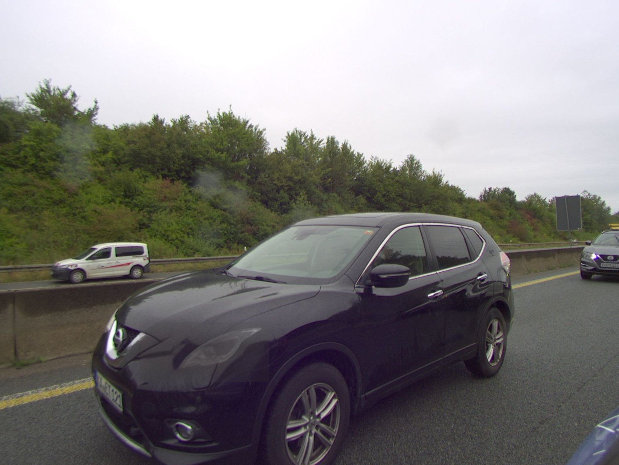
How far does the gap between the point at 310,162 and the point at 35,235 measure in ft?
99.9

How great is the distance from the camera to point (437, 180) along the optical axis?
6395 centimetres

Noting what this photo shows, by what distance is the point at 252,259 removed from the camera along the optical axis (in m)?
3.91

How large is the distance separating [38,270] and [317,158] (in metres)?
32.1

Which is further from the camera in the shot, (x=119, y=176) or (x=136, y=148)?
(x=136, y=148)

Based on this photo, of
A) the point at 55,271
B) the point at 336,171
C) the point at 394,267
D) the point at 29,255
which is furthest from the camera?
the point at 336,171

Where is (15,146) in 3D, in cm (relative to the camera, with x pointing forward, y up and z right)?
(2832, 609, -2169)

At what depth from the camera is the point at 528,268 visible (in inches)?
599

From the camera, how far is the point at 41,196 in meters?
26.8

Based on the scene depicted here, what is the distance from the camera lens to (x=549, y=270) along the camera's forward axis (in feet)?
52.0

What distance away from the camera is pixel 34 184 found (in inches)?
1076

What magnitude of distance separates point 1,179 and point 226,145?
63.1 feet

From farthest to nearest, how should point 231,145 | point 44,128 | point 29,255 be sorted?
point 231,145, point 44,128, point 29,255

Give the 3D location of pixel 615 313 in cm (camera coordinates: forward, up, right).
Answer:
(756, -143, 556)

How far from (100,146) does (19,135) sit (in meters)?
5.87

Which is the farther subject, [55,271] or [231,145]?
[231,145]

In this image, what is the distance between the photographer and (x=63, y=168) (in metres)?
28.9

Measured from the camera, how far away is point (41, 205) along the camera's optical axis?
2585cm

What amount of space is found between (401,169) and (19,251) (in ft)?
153

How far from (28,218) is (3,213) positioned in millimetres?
1974

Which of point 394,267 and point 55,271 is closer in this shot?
point 394,267

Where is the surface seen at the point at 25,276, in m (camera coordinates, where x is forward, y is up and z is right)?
(19.00, -2.10, -14.01)

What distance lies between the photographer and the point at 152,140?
109ft
